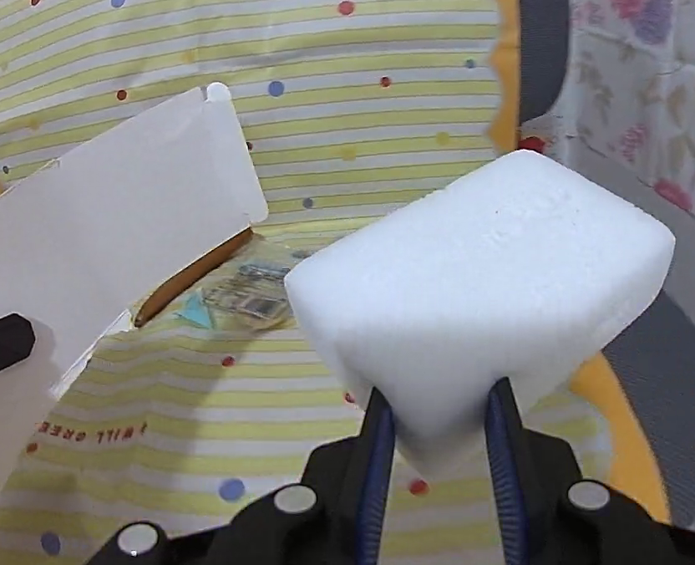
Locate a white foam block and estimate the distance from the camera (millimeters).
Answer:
(486, 282), 123 millimeters

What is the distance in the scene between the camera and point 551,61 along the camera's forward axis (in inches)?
16.87

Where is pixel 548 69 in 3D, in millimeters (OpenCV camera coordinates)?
(184, -204, 432)

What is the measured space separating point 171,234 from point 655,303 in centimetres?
31.9

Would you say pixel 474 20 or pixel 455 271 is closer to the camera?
pixel 455 271

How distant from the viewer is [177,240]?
23.6 centimetres

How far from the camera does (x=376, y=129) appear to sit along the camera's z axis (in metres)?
0.468

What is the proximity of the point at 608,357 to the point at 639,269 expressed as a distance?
19.5 centimetres

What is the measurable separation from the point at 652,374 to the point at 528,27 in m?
0.330

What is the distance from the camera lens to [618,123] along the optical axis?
0.634 m

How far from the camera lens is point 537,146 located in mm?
776

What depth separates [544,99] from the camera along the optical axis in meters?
0.448

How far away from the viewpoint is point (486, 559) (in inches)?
8.30

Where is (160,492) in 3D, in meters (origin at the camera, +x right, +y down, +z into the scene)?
(-0.109, 0.116, 0.261)

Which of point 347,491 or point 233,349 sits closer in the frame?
point 347,491

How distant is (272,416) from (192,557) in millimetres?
237

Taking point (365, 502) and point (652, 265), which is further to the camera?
point (652, 265)

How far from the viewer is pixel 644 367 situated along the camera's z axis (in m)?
0.279
